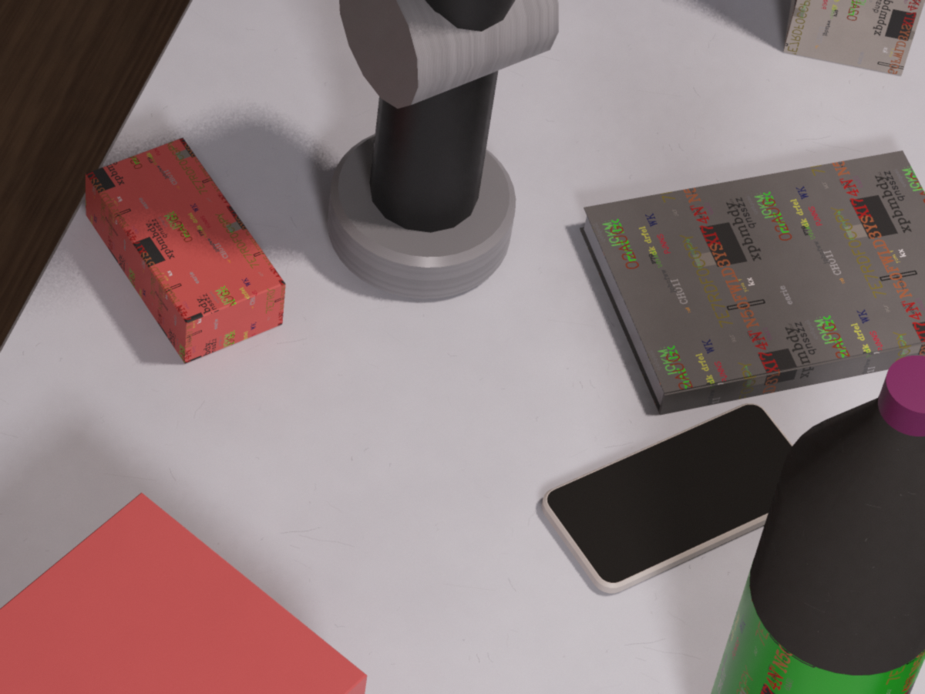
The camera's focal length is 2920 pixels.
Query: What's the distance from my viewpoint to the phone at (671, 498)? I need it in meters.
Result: Roughly 1.52 metres.
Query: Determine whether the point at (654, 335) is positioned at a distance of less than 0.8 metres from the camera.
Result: No.
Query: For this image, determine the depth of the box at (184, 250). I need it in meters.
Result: Roughly 1.56 metres.
